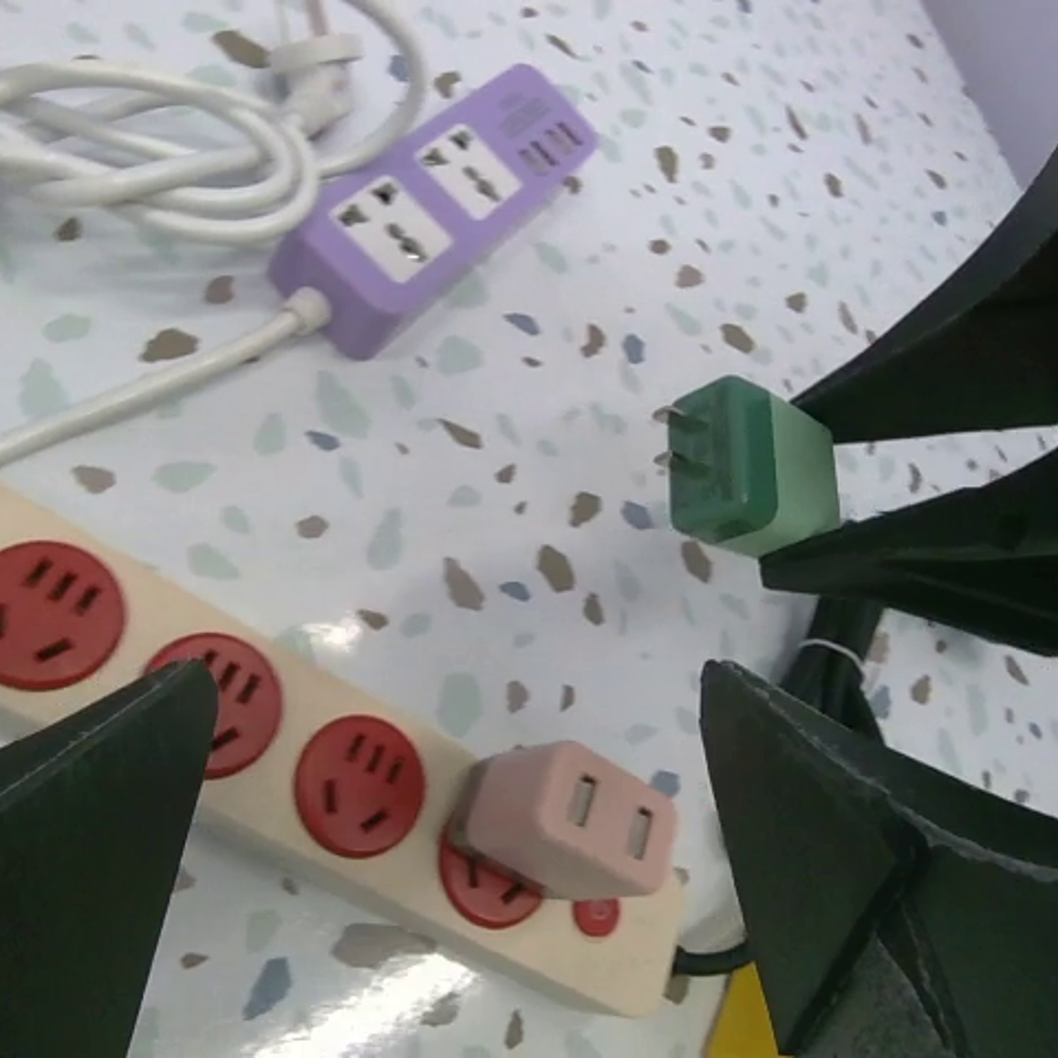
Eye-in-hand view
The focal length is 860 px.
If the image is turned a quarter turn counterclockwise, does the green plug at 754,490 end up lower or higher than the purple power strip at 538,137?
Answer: higher
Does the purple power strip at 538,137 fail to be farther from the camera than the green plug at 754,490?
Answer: no
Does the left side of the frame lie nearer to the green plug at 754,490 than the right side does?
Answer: no
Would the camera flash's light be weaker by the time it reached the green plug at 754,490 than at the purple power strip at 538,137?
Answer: no
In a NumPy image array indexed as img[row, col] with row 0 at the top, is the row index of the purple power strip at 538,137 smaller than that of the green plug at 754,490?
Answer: yes
